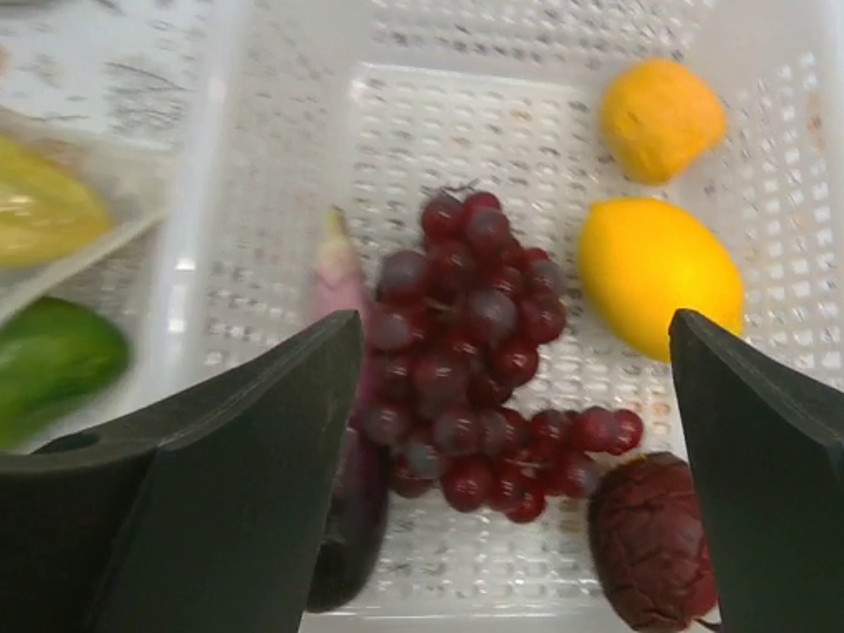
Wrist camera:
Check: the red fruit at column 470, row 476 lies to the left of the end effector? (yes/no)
Yes.

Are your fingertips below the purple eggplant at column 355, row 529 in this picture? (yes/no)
No.

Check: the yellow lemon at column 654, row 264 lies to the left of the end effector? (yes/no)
No.

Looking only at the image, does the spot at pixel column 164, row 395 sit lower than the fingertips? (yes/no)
Yes.

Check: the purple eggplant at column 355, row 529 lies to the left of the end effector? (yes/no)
Yes.

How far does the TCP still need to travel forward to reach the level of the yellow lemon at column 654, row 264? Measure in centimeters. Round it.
10

